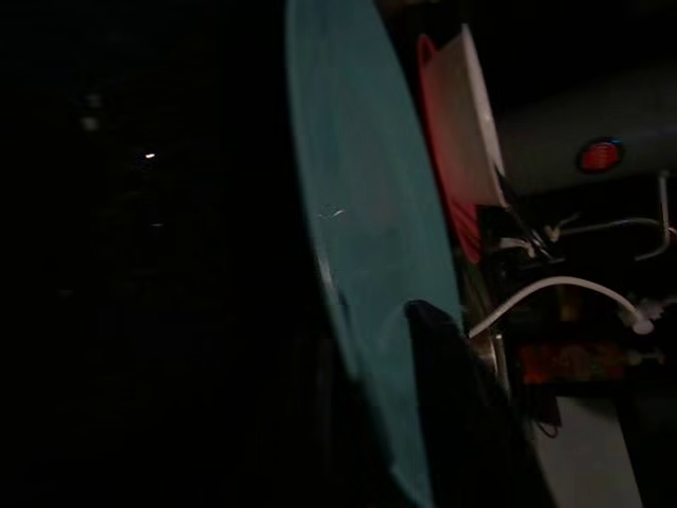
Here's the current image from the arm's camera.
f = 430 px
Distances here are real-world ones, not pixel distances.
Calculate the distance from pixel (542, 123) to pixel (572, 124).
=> I get 0.031 meters.
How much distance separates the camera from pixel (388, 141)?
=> Around 0.216 meters.
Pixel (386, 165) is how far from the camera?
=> It's 0.213 meters away.
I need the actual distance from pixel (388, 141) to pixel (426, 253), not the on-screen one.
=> I'd say 0.071 meters.
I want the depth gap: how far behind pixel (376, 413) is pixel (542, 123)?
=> Roughly 0.405 meters.
